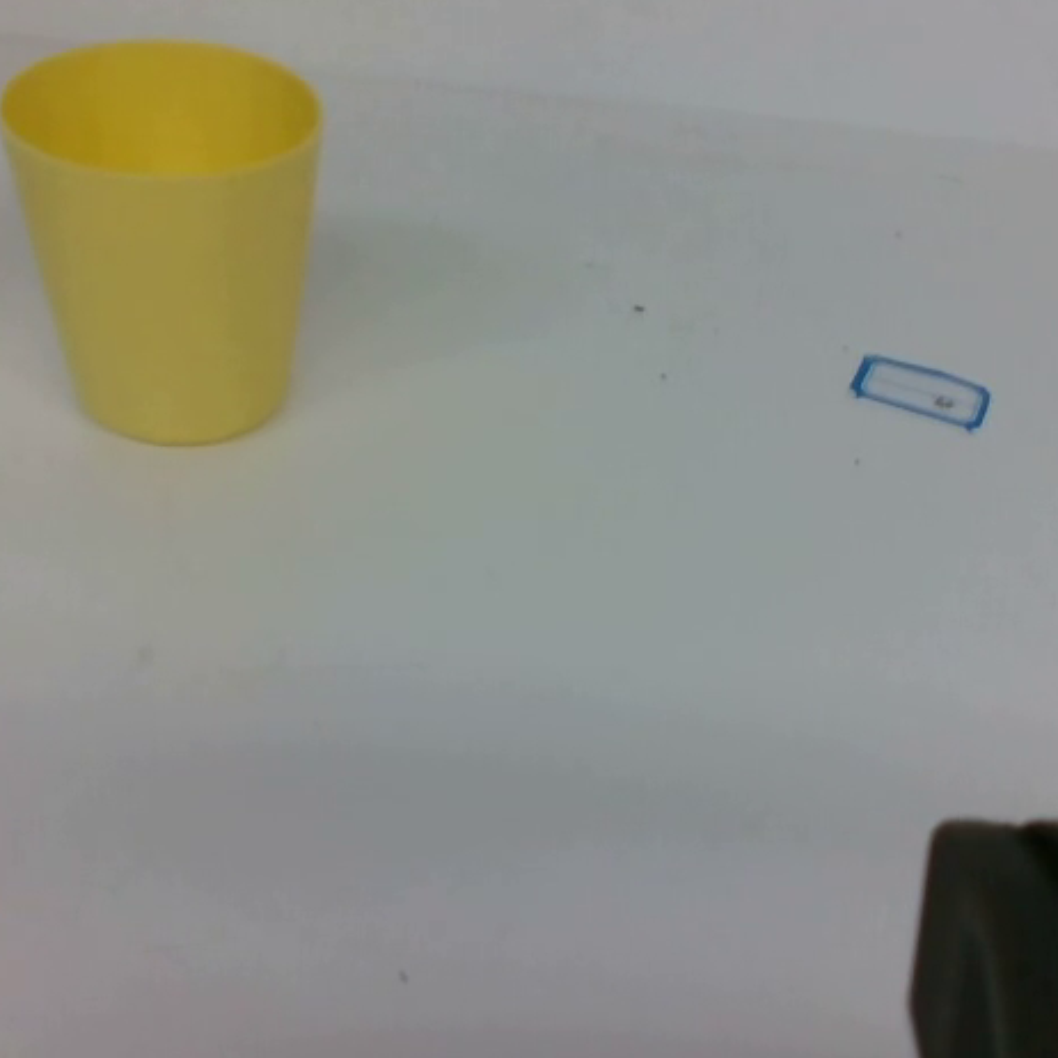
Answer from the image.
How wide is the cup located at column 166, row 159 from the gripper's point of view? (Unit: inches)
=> 2.6 inches
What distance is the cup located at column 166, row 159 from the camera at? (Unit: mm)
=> It's about 384 millimetres away.
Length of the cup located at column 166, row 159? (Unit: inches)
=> It's about 4.2 inches long.
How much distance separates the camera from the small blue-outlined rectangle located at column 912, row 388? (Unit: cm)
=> 42.0 centimetres, roughly.
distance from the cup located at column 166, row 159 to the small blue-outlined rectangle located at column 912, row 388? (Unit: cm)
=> 22.9 centimetres or so.
